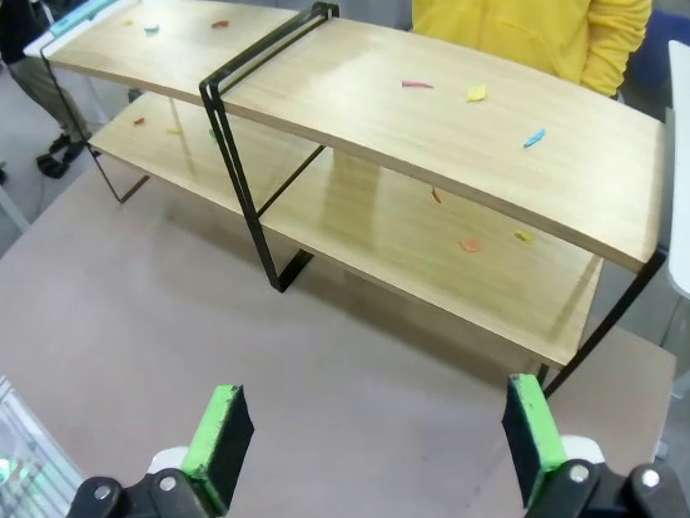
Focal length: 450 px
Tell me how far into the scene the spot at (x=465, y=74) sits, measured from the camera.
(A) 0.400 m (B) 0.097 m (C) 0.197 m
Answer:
(A)
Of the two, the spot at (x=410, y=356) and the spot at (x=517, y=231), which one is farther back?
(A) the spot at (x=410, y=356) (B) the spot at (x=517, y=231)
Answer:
(A)
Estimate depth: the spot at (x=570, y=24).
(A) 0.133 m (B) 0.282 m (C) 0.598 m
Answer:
(C)
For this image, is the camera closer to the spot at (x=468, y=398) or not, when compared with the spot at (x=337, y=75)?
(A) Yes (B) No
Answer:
(B)
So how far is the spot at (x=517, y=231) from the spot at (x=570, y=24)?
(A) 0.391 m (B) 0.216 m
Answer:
(A)
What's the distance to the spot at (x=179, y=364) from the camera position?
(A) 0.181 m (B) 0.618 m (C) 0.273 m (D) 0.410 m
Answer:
(B)
